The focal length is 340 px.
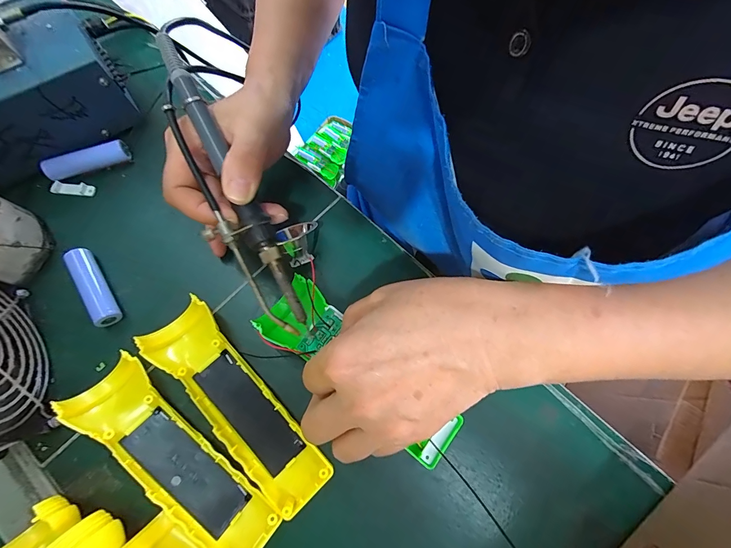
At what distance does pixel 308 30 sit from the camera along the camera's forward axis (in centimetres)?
29.1

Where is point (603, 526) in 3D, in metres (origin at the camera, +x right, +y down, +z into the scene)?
(0.166, 0.176, 0.236)

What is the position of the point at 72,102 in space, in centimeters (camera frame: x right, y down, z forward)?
(-23.3, -13.7, 27.0)

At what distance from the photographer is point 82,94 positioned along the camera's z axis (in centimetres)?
27.1

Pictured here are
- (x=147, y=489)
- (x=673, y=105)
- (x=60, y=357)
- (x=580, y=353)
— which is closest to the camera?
(x=673, y=105)

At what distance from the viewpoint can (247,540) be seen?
22.2 centimetres

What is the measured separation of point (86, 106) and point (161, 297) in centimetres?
16.9

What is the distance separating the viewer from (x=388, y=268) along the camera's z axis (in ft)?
0.950

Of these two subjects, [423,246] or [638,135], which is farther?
[423,246]

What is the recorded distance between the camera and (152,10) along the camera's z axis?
59.1cm

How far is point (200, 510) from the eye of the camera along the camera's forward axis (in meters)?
0.224

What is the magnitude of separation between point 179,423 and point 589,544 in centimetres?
29.6

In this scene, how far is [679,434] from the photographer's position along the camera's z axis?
17.61 inches

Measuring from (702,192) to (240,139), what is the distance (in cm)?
23.5

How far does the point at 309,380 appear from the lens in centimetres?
19.9

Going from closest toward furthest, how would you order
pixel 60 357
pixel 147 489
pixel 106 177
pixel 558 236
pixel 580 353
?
pixel 580 353, pixel 558 236, pixel 147 489, pixel 60 357, pixel 106 177

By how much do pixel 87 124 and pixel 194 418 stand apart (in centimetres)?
26.1

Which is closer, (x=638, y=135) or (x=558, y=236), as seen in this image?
(x=638, y=135)

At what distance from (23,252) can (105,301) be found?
71 millimetres

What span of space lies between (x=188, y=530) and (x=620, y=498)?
0.292 m

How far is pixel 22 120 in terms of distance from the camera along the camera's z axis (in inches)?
10.28

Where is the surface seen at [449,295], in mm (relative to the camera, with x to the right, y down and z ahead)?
(41, 11, 164)

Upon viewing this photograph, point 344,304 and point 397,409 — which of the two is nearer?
point 397,409
